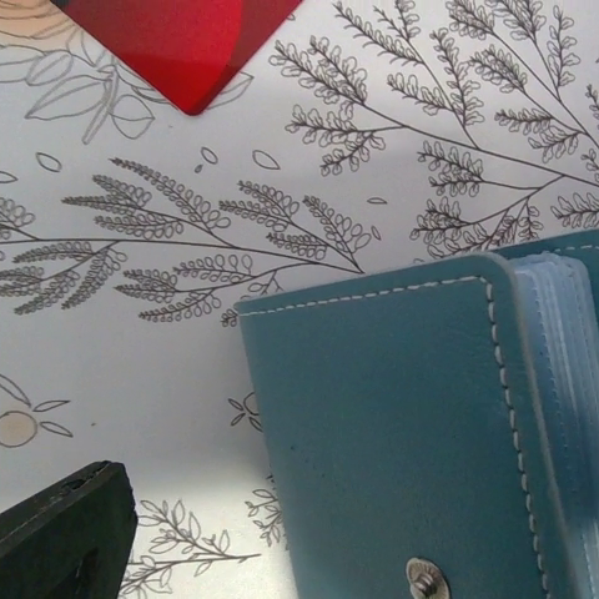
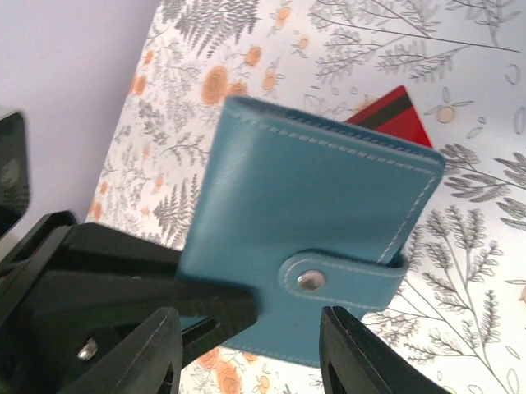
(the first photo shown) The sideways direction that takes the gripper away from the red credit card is right.
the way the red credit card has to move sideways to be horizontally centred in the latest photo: left.
